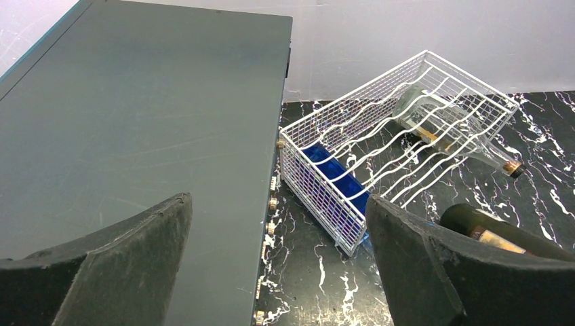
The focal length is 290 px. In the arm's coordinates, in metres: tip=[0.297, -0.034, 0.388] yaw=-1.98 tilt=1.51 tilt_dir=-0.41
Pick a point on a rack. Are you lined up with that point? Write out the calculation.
Rack: pixel (328, 197)
Spot straight below the gripper: (280, 253)
Gap right in the image ≈ 0.070 m
Gap up in the image ≈ 0.151 m
Image right, in the arm's axes = (cos(yaw), sin(yaw)) = (cos(-1.98), sin(-1.98)) = (-0.398, -0.917)
Image up, in the arm's axes = (-sin(yaw), cos(yaw)) = (0.917, -0.398)
Move = gap right × image right + gap up × image up = 0.070 × (-0.398, -0.917) + 0.151 × (0.917, -0.398) = (0.111, -0.124) m
Goal = tip + move = (0.297, -0.034) + (0.111, -0.124) = (0.408, -0.158) m
Length of the move = √(0.111² + (-0.124)²) = 0.166 m
Lined up (within 0.02 m)? 0.166 ≥ 0.02, so no
